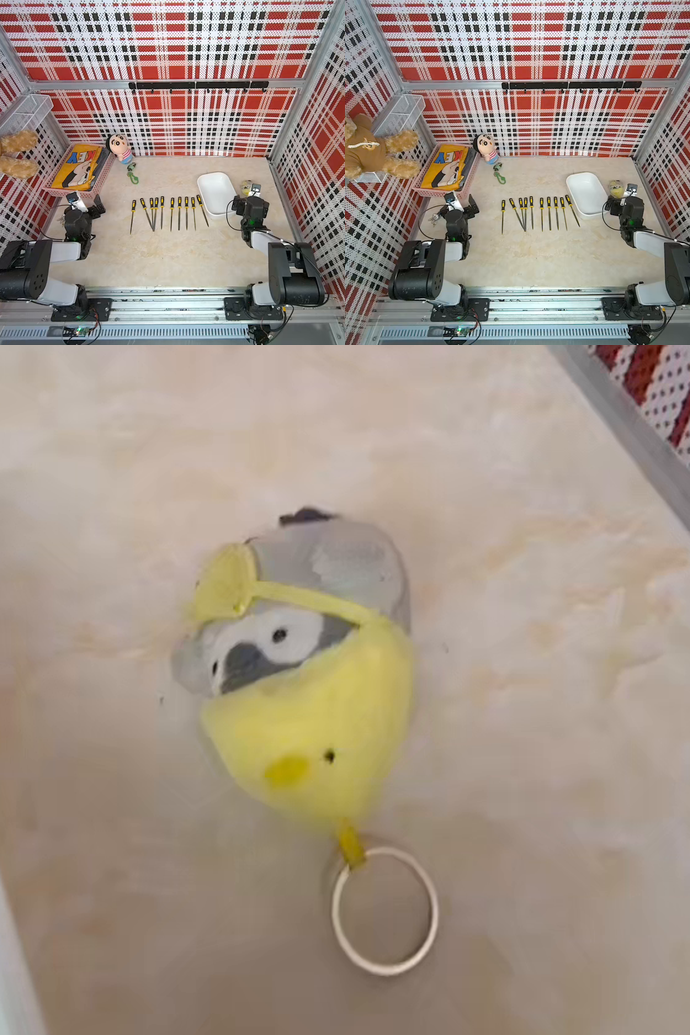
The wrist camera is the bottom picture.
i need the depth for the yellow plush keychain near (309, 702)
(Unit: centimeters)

Roughly 20.3 centimeters.

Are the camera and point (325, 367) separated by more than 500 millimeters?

No.

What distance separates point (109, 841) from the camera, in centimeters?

Roughly 23.0 centimeters.

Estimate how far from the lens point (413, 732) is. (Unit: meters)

Roughly 0.260 meters.

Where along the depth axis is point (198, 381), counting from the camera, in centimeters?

Roughly 36.2 centimeters.

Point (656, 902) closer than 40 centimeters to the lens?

Yes.

